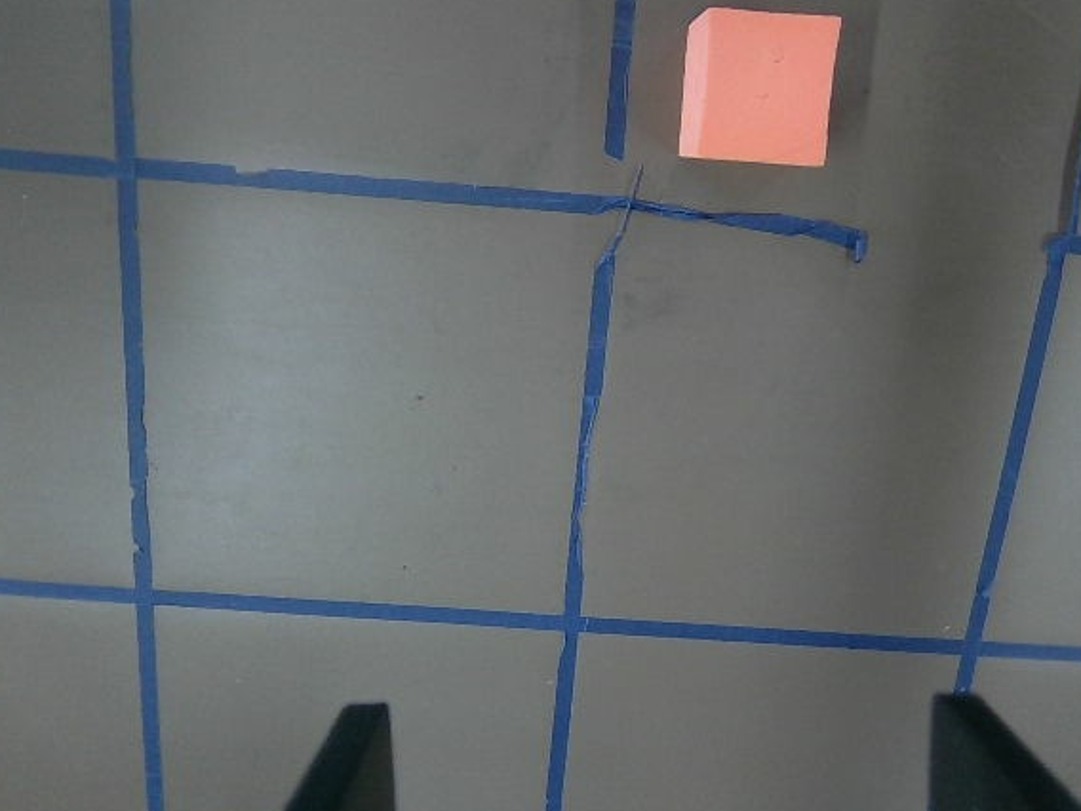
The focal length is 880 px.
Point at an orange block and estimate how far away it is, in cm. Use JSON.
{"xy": [758, 65], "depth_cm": 38.0}
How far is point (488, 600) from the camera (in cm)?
51.0
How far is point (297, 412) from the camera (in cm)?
47.7
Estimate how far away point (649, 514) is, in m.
0.498
